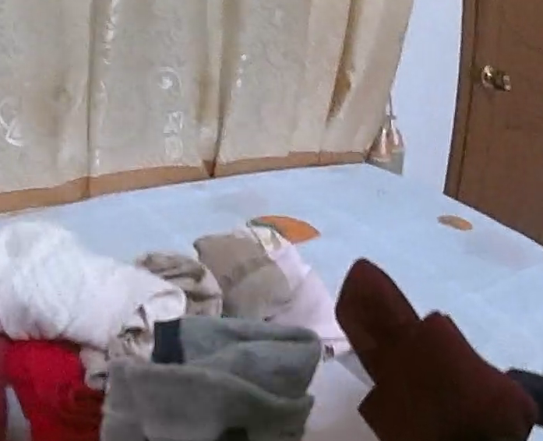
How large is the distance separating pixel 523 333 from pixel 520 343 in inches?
0.82

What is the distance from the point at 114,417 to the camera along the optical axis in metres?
0.098

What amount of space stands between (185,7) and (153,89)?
121 millimetres

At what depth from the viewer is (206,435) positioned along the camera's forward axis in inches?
3.77

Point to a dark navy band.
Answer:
(169, 342)

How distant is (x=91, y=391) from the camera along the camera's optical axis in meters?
0.211

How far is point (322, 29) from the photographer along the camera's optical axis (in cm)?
69.3

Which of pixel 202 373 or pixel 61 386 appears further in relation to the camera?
pixel 61 386

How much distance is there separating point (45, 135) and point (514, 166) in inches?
49.69

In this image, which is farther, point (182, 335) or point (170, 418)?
point (182, 335)

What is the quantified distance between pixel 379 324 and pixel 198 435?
3.17 inches

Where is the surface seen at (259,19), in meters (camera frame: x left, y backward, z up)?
(0.008, -0.635, 0.286)

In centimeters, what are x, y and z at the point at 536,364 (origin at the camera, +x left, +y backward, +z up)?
(-22.7, -34.3, -10.5)

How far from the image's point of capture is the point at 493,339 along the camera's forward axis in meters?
0.374

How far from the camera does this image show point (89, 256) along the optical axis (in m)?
0.230

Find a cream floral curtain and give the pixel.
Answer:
(24,9)

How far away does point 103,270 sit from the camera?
224 mm

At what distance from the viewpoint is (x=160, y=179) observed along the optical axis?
2.194ft

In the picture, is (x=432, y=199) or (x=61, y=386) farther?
(x=432, y=199)
